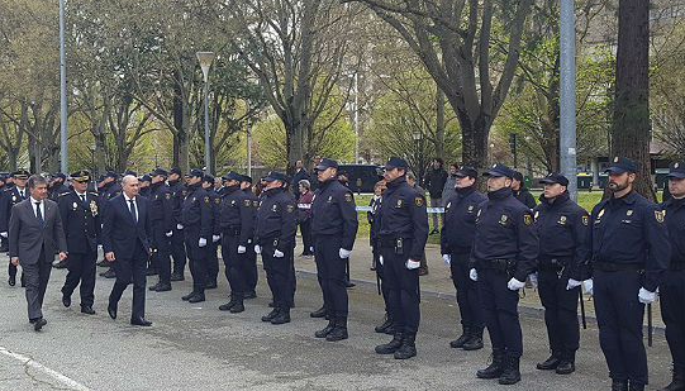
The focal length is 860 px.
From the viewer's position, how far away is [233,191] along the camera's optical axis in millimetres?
13034

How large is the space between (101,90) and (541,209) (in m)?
27.6

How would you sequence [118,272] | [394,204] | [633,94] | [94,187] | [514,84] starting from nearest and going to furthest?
[394,204]
[118,272]
[633,94]
[94,187]
[514,84]

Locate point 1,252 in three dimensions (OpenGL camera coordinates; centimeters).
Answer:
(-884, -148, -2281)

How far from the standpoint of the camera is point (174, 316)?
1189cm

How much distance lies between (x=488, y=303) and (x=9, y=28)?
34.2 m

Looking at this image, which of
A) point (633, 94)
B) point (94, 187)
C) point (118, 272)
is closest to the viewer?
point (118, 272)

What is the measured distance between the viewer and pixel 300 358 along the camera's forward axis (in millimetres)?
8988

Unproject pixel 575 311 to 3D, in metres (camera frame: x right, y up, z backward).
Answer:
(2.27, -1.13, -8.28)

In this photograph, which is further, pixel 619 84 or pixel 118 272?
pixel 619 84

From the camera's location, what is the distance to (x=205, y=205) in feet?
44.8

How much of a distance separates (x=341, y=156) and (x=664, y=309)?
5351 cm

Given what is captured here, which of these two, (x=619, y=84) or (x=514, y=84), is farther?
(x=514, y=84)

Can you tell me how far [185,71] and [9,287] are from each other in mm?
15132

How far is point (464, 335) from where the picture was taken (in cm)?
959

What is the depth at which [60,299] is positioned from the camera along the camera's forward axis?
13617 millimetres

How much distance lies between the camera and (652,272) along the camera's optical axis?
6.87 metres

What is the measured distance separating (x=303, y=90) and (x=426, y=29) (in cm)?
1007

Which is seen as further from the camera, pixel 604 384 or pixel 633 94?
pixel 633 94

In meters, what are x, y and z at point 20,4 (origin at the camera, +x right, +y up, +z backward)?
(-12.61, 7.50, -34.60)

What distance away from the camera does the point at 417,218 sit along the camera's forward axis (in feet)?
30.5

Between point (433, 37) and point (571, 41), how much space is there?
8119mm

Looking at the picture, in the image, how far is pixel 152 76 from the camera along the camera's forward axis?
3022 centimetres
